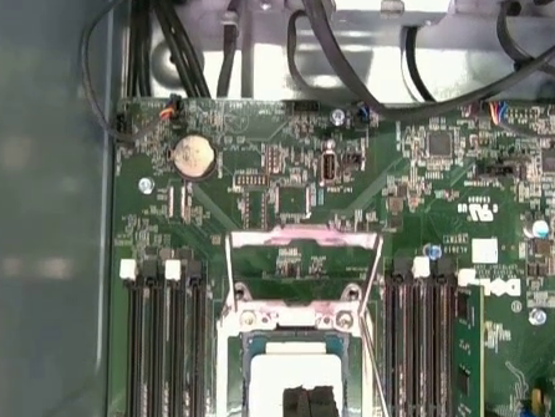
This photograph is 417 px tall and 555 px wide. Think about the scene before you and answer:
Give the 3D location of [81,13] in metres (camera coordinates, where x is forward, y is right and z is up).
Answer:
(0.205, -0.082, 0.082)

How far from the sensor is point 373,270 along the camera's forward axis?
239mm

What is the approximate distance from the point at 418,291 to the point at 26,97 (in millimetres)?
186

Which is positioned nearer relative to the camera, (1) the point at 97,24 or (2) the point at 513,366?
(1) the point at 97,24

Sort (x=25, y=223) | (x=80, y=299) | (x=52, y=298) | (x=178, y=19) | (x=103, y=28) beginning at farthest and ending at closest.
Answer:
(x=178, y=19)
(x=103, y=28)
(x=80, y=299)
(x=52, y=298)
(x=25, y=223)

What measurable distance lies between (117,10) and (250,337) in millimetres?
176

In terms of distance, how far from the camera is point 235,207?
0.244 m

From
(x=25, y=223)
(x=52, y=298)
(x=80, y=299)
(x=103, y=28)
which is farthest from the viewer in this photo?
(x=103, y=28)

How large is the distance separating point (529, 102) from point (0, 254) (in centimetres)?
24.8

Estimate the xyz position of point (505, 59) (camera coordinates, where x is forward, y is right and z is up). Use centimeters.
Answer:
(26.4, 12.4, 8.1)

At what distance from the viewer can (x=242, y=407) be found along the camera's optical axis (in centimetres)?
23.7

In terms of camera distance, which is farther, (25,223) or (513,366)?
(513,366)

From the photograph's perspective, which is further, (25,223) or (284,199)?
(284,199)

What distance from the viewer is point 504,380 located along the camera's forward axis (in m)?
0.243

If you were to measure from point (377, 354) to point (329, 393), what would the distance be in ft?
0.330

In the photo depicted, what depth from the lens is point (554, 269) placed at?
246 mm

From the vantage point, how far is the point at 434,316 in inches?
9.40

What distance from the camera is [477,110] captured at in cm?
24.9

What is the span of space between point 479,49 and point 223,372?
0.215m

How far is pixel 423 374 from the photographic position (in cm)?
23.9

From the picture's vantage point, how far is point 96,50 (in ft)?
0.733

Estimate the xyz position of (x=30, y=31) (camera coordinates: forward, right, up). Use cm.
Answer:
(16.3, -8.2, 5.9)

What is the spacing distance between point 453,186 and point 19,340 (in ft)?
0.658
